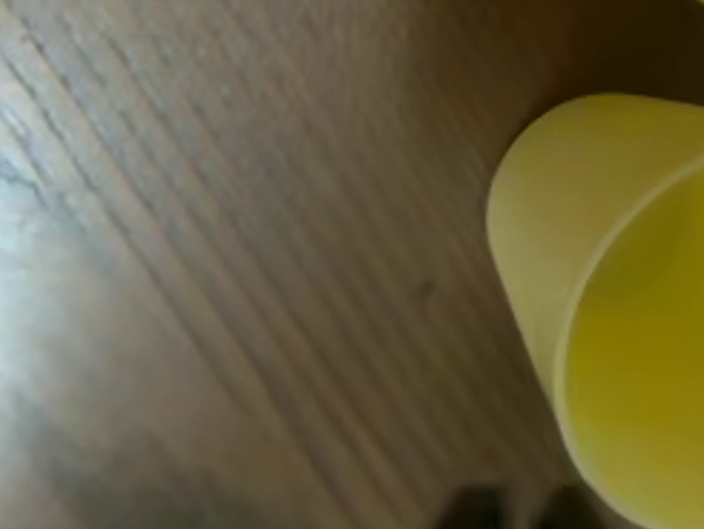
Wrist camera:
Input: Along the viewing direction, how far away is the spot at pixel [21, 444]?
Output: roughly 23.3 cm
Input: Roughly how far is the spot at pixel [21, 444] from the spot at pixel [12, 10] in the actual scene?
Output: roughly 9.9 cm
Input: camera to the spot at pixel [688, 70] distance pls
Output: roughly 22.0 cm
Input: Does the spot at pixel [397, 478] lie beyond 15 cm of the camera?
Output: yes
